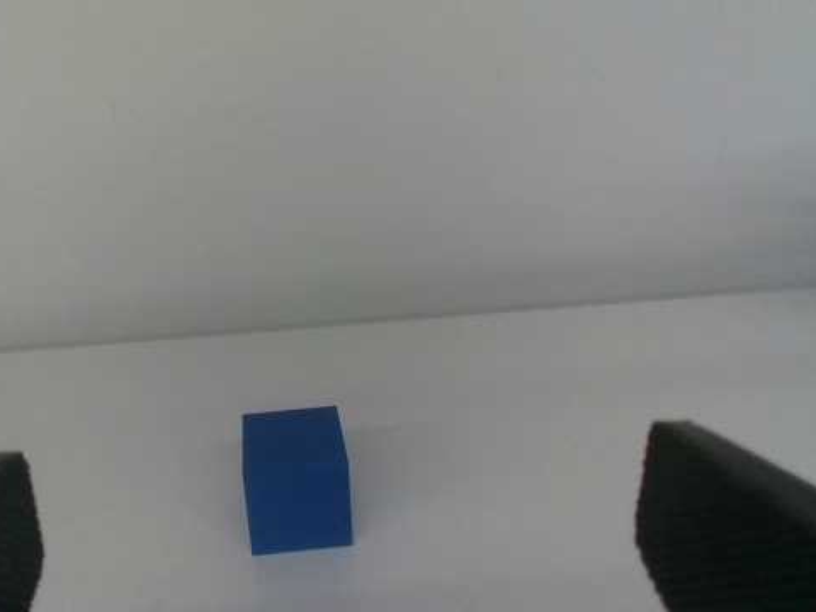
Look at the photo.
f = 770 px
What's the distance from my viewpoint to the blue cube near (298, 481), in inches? The depth is 14.0 in.
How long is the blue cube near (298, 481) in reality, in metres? 0.068 m.
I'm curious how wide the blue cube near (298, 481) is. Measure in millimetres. Just about 48 mm.
